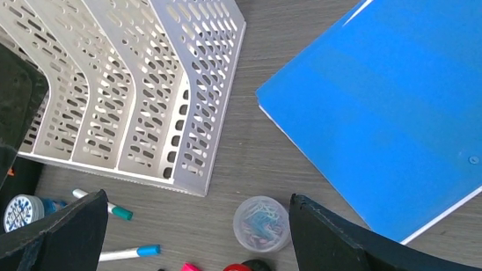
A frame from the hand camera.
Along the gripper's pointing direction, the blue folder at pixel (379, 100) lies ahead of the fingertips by 21.5 cm.
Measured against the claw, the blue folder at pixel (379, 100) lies right.
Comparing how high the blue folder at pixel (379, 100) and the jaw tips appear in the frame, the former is higher.
